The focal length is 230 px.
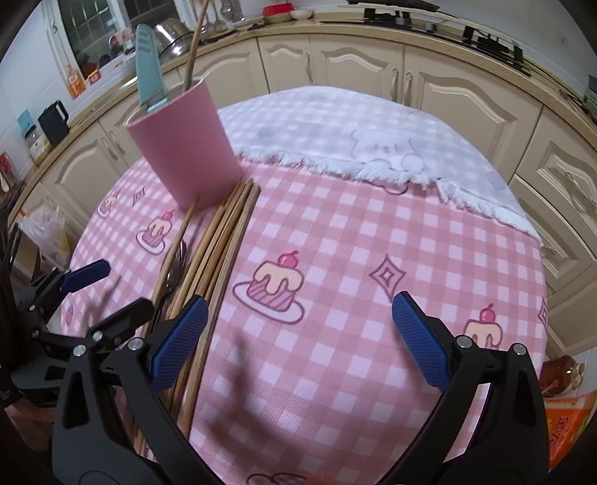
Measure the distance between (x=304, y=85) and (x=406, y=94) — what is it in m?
0.51

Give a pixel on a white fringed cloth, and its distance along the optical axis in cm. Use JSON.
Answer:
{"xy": [355, 130], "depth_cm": 24.3}

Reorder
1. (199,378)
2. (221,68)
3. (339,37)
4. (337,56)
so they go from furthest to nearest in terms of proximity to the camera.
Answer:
(221,68) > (337,56) > (339,37) > (199,378)

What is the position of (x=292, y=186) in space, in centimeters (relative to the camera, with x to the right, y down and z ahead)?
(-0.7, -4.0, 20.9)

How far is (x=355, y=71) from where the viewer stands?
636 mm

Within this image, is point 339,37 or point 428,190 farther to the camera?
point 339,37

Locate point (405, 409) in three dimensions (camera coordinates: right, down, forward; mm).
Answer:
(62, 106, 94)

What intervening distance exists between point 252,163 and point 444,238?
7.90 inches

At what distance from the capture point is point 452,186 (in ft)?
0.56

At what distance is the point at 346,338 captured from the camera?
12.9 centimetres

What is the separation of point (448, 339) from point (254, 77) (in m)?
1.31

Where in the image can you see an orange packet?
[567, 421]

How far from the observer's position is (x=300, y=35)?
0.67 meters

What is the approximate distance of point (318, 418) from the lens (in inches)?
3.98

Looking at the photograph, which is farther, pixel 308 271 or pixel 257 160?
pixel 257 160

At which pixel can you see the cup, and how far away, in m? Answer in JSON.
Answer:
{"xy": [183, 146], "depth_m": 0.158}

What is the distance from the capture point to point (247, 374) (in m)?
0.12

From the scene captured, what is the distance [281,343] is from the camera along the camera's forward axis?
0.13 metres

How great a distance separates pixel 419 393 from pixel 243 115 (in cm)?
38.8

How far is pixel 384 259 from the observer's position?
0.15m

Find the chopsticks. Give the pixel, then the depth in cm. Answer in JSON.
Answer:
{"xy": [220, 254], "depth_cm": 17.3}
